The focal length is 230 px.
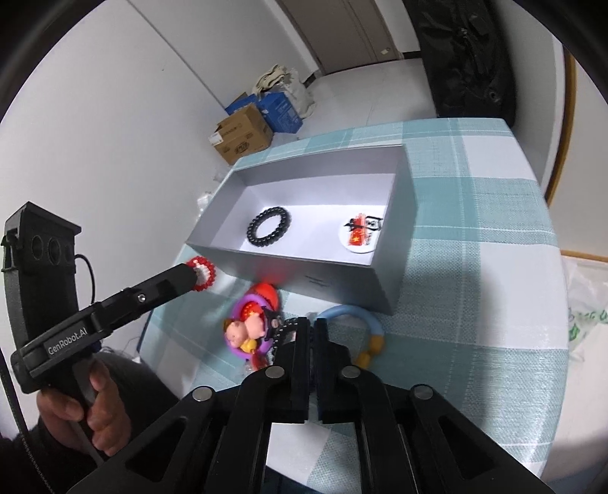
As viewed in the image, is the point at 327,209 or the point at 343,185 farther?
the point at 327,209

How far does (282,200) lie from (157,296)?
0.17 metres

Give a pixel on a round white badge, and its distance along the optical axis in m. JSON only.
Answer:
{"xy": [361, 236], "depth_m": 0.182}

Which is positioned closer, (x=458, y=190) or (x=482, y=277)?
(x=482, y=277)

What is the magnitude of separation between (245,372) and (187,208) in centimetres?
110.1

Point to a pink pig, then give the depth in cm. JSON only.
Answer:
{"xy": [247, 330], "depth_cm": 17.2}

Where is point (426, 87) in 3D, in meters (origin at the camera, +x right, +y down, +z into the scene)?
(0.729, -1.105, 1.029)

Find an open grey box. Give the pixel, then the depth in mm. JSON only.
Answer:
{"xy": [304, 274], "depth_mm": 141}

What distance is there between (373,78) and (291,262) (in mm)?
1992

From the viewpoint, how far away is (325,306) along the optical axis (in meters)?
0.17

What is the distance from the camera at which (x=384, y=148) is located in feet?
0.47

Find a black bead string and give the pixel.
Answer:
[285,330]

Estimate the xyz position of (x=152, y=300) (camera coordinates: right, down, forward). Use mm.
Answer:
(-95, 22, 117)

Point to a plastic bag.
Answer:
(585, 312)

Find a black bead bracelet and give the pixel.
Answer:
[269, 224]

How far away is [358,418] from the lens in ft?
0.20

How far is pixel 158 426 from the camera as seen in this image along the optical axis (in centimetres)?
4.5

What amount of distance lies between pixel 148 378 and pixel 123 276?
84.7 centimetres

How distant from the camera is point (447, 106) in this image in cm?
31.7

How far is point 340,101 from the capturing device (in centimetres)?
133.2

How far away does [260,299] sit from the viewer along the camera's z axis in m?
0.18

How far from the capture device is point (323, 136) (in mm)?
312

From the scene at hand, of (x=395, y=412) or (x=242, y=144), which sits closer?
(x=395, y=412)
